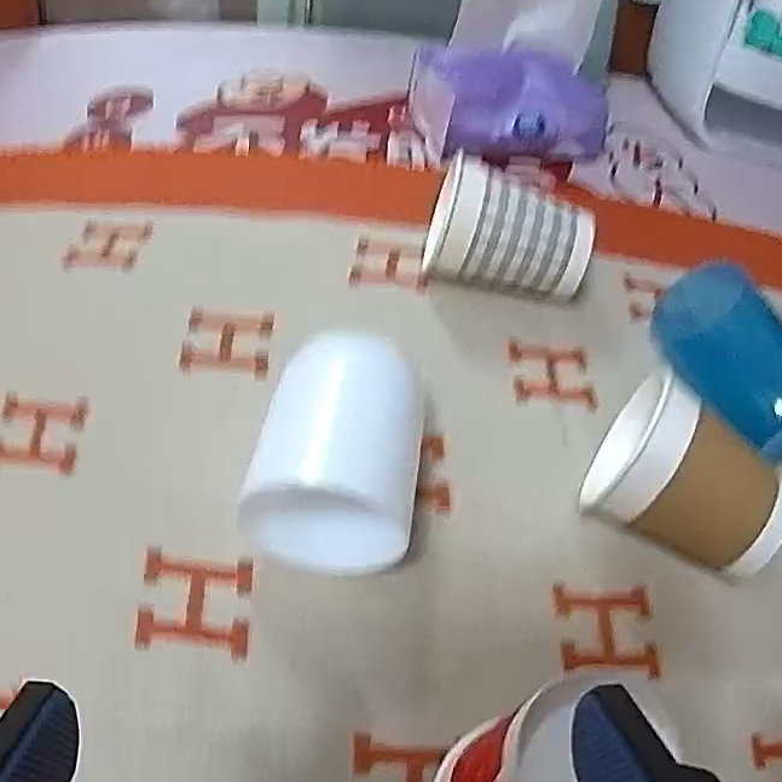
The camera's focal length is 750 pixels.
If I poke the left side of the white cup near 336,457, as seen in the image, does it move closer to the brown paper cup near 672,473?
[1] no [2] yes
2
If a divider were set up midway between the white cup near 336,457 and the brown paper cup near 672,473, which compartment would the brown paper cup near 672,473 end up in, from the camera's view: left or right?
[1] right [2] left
1
